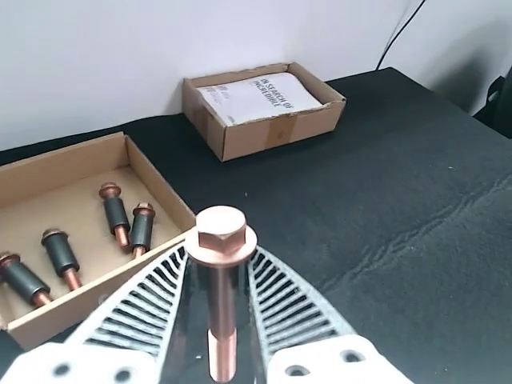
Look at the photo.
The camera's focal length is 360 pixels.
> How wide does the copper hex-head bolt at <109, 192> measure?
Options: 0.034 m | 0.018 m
0.018 m
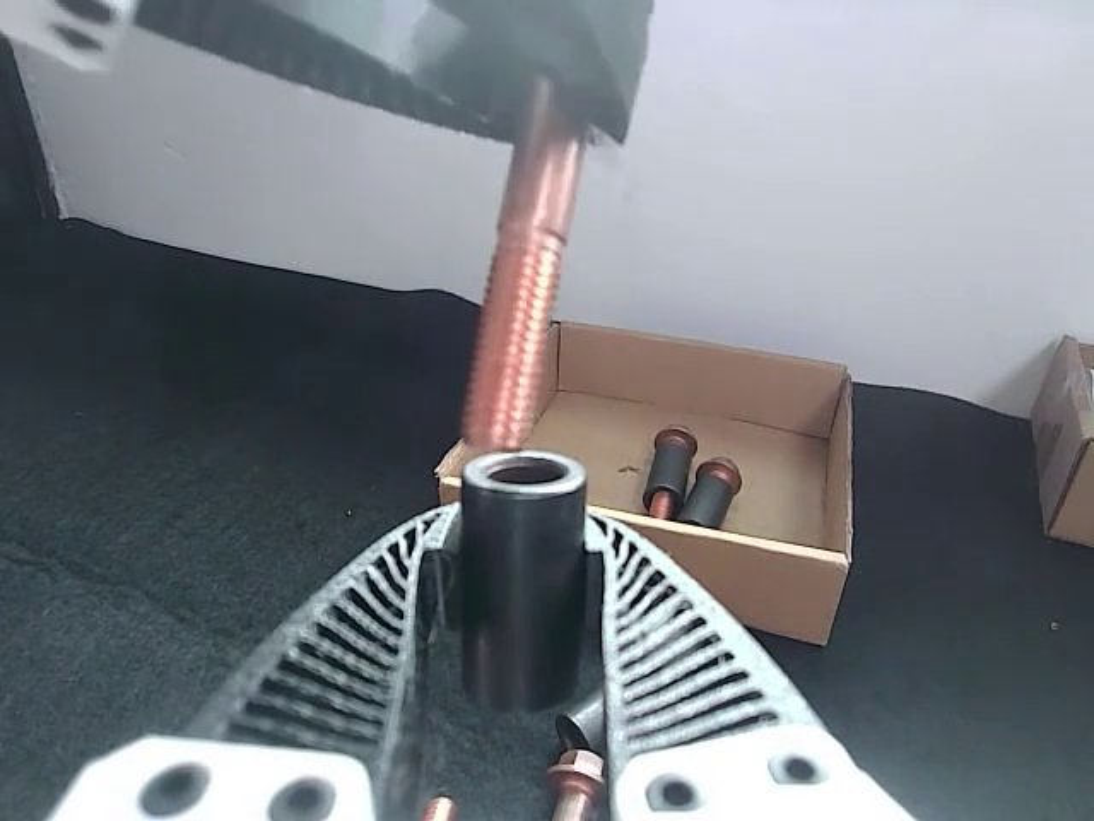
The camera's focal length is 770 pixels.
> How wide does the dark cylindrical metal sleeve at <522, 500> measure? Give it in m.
0.020 m
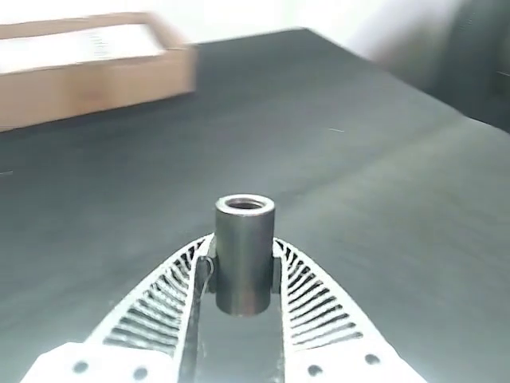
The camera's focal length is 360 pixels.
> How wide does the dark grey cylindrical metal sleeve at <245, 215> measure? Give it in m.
0.019 m
